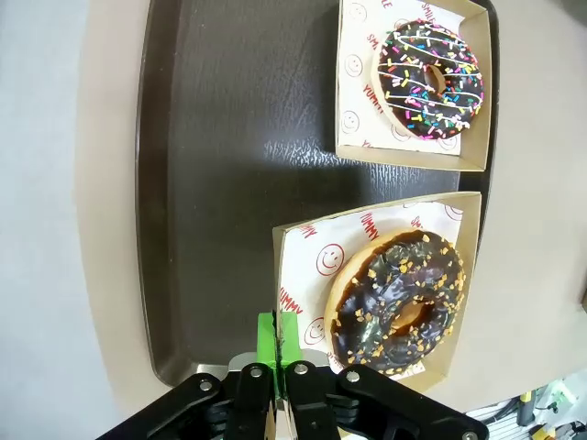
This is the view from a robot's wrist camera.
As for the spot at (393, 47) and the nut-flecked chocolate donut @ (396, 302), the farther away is the spot at (393, 47).
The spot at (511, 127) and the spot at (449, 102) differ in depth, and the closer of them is the spot at (449, 102).
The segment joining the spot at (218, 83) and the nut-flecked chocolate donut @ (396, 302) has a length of 199 mm.
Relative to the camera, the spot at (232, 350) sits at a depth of 297 mm.
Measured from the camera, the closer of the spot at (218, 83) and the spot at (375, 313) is the spot at (375, 313).
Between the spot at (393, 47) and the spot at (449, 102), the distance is 58 mm.
